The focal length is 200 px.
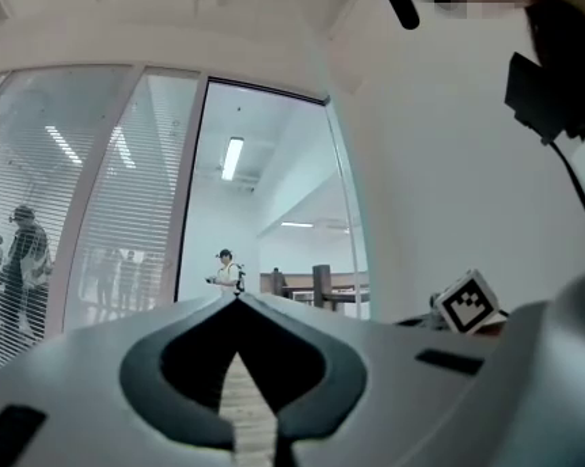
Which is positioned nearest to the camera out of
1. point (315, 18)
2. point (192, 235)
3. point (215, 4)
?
point (215, 4)

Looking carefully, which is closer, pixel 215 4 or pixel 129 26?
pixel 129 26

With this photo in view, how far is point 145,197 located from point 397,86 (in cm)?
140.3

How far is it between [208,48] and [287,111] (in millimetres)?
2102

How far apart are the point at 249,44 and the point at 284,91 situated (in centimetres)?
61.1

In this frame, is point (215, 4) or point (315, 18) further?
point (315, 18)

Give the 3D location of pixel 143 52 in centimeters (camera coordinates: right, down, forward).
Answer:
(-94.1, -120.0, 77.6)

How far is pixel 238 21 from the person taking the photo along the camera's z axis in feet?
4.05

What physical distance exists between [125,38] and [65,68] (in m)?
0.51

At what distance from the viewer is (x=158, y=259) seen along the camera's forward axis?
68.7 cm

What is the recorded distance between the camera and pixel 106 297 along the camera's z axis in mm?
571

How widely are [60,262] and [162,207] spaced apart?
19.41 inches

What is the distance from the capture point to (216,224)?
424.9cm

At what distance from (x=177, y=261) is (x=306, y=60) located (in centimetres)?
183.7

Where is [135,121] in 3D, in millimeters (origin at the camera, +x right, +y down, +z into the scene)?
(-770, -546, 715)

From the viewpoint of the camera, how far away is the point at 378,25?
108.4 centimetres

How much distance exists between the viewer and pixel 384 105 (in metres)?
1.04

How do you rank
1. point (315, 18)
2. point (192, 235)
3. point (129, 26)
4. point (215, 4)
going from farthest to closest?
point (192, 235)
point (315, 18)
point (215, 4)
point (129, 26)

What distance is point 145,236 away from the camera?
0.68 m

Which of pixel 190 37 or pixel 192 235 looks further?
pixel 192 235

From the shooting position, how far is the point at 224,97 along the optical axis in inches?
96.26

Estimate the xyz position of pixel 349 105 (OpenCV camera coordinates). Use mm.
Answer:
(485, -954, 1403)

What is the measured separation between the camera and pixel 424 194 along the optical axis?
0.86 m
